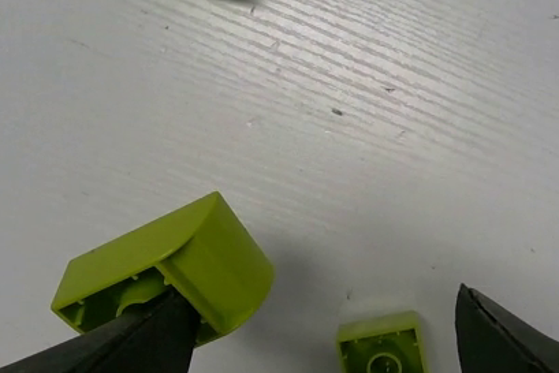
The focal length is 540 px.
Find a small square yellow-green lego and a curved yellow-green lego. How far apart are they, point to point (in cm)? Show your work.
Small square yellow-green lego: pixel (383, 362), depth: about 20.8 cm
Curved yellow-green lego: pixel (170, 271), depth: about 12.9 cm
Difference across the image: about 6.9 cm
Depth difference = 20.8 - 12.9 = 7.9 cm
Straight-line distance = sqrt(difference across the image^2 + depth difference^2) = sqrt(6.9^2 + 7.9^2) = 10.5 cm
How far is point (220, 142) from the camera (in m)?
0.216
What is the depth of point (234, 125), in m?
0.215
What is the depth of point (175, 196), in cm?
22.0
